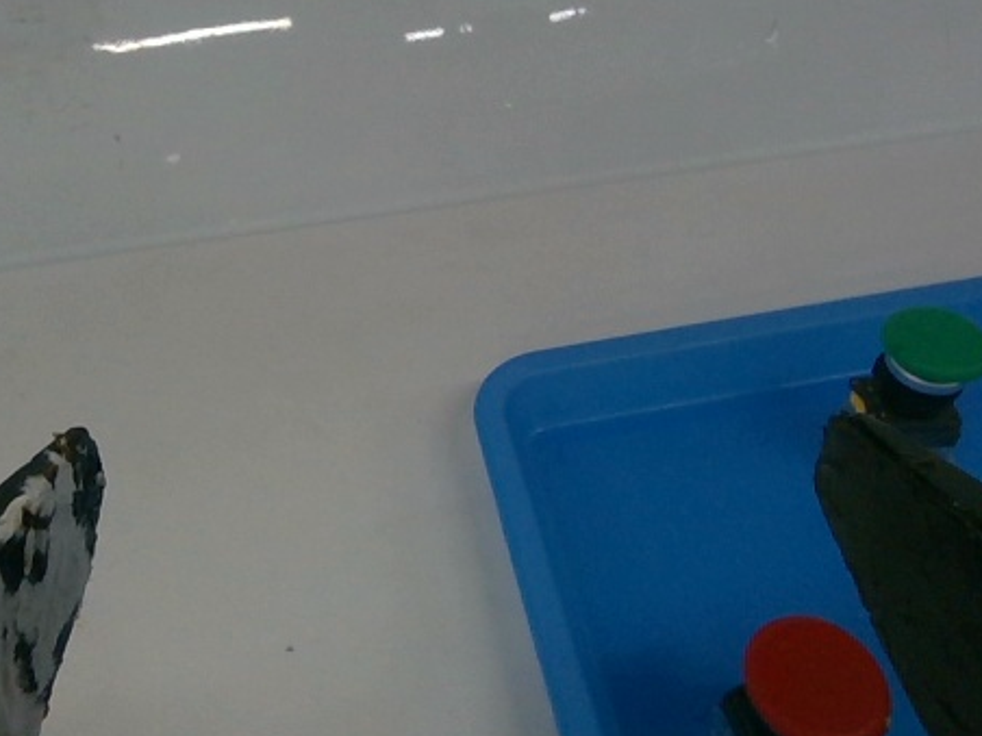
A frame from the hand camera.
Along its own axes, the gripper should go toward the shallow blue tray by 10.6 centimetres to the right and 20.1 centimetres down.
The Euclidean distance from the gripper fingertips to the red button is 19.7 centimetres.
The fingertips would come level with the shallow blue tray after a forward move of 21.2 centimetres.
